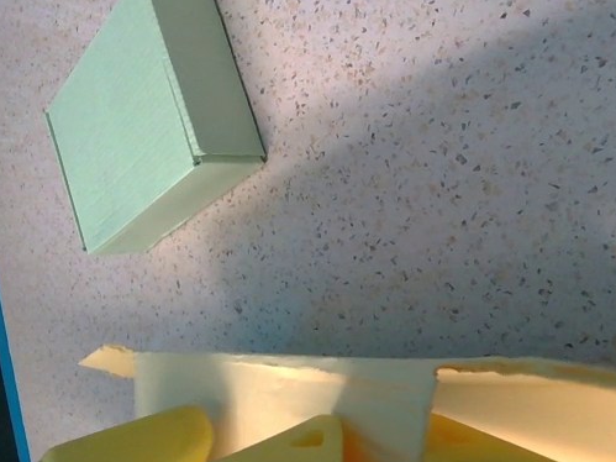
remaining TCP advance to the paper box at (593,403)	46 mm
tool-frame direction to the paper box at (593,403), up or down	down
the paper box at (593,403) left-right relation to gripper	right
